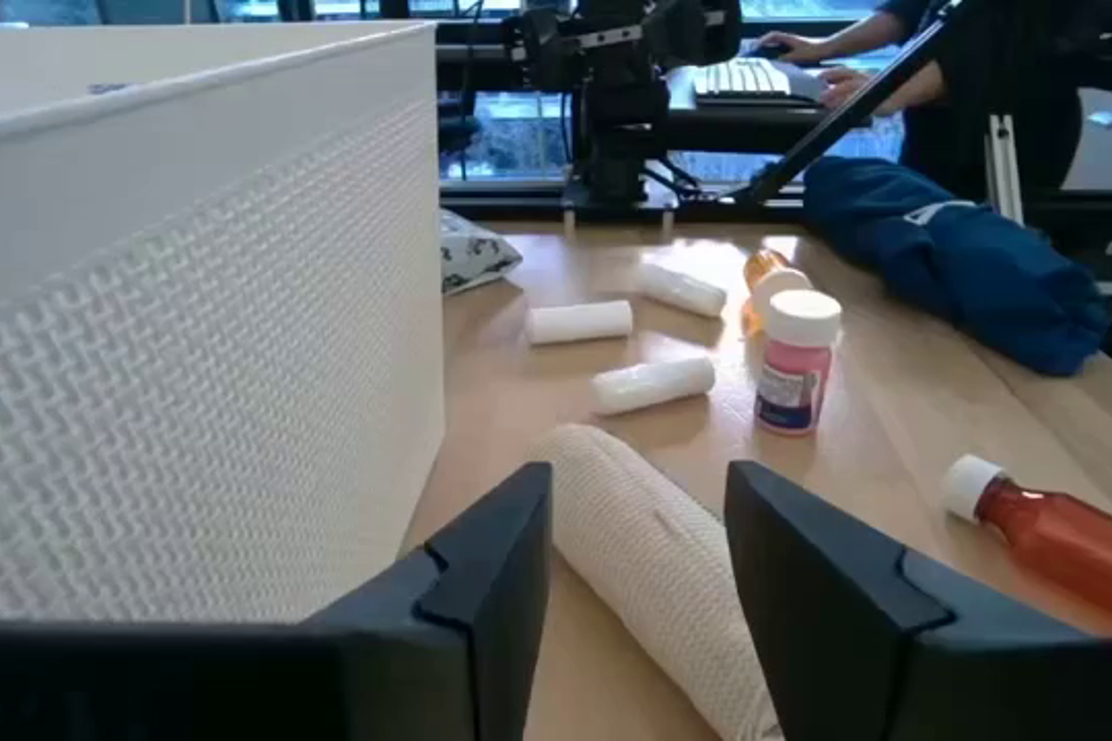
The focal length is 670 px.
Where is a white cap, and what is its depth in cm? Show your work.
Location: (964, 482)
Edge pixels: (952, 513), (983, 459)
Size in pixels = sqrt((983 - 952)^2 + (513 - 459)^2) = 62 px
Actual size ≈ 3.1 cm
Depth = focal length * actual size / size in pixels = 670 * 3.1 / 62 = 33.5 cm
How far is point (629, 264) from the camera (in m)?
0.65
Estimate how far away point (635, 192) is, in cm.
74.4
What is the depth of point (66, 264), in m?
0.11
